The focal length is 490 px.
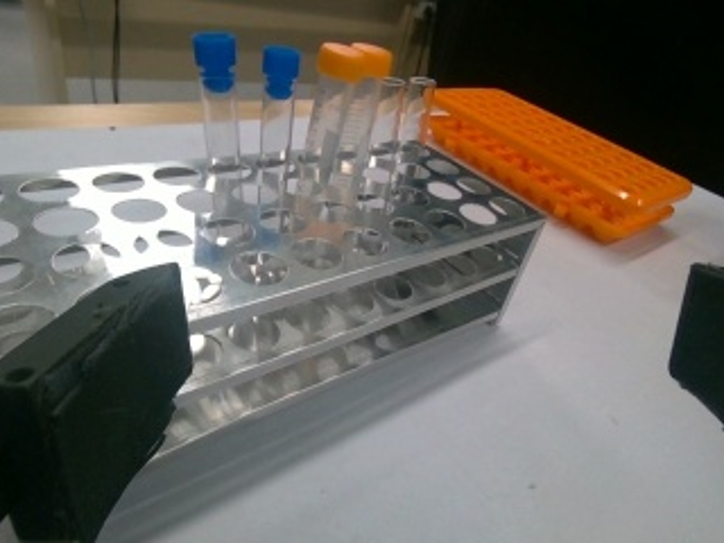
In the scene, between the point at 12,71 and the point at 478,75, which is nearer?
the point at 478,75

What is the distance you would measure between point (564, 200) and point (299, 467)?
32.8cm

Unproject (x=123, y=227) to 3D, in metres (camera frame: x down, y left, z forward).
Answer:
(-0.015, 0.082, 0.171)

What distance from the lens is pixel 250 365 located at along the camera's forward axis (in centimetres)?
17.4

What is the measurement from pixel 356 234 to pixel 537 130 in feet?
1.13

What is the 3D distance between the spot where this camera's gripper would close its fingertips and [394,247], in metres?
0.09

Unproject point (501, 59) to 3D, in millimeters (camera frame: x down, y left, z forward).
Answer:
(-637, -420, 1461)

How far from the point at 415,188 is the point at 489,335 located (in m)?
0.10

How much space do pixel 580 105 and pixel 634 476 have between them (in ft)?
4.17

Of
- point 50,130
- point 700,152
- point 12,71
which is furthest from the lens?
point 12,71

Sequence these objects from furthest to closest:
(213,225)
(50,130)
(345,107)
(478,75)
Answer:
1. (478,75)
2. (50,130)
3. (345,107)
4. (213,225)

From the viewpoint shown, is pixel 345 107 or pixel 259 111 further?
pixel 259 111

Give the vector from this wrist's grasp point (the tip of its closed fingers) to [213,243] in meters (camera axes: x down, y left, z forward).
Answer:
(-0.012, 0.066, 0.064)

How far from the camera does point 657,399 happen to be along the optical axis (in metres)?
0.27

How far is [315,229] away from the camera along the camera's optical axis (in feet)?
0.64

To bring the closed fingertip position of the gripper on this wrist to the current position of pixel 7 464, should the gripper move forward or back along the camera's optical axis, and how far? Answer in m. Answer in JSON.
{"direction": "back", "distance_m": 0.054}

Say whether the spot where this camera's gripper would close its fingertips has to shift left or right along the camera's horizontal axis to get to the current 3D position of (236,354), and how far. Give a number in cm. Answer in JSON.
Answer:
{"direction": "left", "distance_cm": 5.7}

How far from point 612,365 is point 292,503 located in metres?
0.20

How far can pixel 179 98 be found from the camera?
159.5cm

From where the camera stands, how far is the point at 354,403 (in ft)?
0.73

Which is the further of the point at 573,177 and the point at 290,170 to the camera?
the point at 573,177

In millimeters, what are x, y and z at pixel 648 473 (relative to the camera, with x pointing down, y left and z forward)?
(94, -134, 223)

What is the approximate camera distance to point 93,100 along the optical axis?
4.756 feet

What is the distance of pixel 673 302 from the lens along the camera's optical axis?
35.6cm

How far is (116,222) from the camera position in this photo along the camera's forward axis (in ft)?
0.57

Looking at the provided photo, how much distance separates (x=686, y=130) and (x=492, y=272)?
1.09m

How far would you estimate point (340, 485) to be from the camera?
0.19 m
